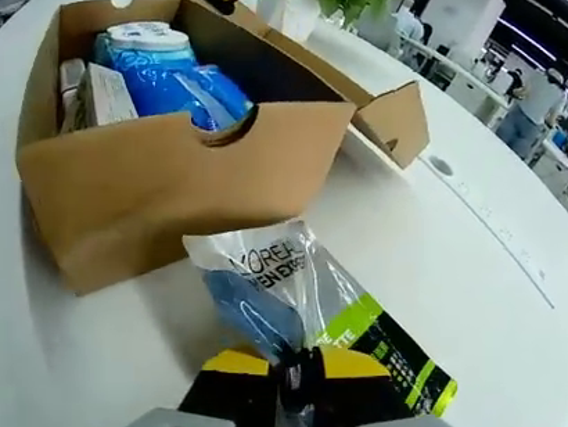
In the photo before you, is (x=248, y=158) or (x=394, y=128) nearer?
(x=248, y=158)

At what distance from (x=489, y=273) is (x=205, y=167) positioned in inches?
10.78

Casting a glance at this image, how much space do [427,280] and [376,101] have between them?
0.14 m

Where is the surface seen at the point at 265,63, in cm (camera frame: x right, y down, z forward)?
(-1.4, -10.6, 18.8)

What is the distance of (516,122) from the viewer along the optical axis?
1.86 meters

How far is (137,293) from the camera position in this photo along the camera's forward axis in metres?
0.13

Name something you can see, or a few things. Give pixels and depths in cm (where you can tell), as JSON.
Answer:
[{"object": "white bench", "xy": [504, 307], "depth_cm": 20.8}, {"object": "green-and-black label", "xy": [399, 356]}, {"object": "open brown cardboard shoe box", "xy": [164, 175], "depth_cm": 10.1}]

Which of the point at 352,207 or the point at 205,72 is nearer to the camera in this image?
the point at 205,72

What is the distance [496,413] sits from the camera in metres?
0.13

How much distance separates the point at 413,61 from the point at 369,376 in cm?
409.0

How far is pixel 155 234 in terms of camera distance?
12.3cm

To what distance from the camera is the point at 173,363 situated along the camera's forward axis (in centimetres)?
11.6

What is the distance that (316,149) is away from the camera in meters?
0.15

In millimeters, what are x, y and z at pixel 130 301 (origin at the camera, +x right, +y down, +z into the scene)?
(-78, 45, 129)

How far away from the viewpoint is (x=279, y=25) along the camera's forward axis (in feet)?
1.74

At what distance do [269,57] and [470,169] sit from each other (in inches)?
14.72

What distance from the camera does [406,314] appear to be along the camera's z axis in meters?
0.17

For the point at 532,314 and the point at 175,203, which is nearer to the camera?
the point at 175,203
